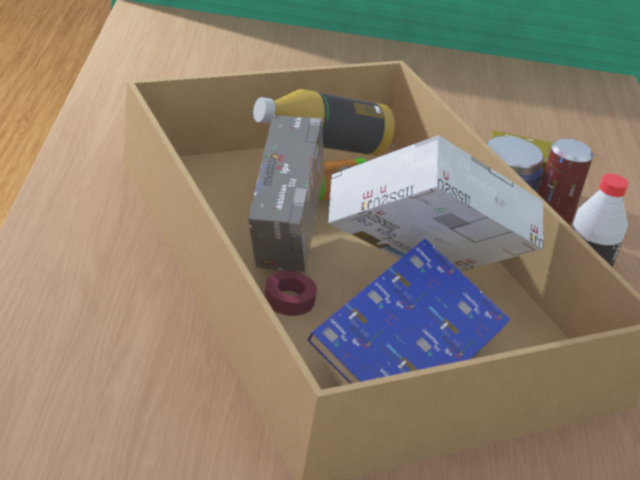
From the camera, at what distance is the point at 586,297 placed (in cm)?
124.9

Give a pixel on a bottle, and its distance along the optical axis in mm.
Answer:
(337,119), 1375 mm

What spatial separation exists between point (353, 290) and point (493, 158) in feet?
0.820

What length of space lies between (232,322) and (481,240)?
0.298m

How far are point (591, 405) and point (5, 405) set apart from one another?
600 millimetres

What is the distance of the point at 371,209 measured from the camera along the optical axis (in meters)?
1.189

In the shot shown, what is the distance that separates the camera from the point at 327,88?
1537 mm

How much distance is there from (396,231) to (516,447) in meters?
0.270

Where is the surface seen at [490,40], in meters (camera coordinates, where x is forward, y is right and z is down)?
(1.909, 0.293, -0.343)

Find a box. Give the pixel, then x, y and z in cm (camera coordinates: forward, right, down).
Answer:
(437, 205), at (116.9, 12.4, -3.6)

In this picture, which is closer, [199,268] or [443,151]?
[443,151]

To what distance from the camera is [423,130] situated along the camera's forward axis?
1529 mm

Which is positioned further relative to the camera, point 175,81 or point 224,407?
point 175,81

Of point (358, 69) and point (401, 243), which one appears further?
point (358, 69)

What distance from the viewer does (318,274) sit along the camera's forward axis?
1.325 meters

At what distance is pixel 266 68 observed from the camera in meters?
1.761

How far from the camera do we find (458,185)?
1.158 m

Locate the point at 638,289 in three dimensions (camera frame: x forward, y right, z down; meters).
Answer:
(1.398, 0.401, 0.062)

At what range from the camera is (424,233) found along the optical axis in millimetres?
1237
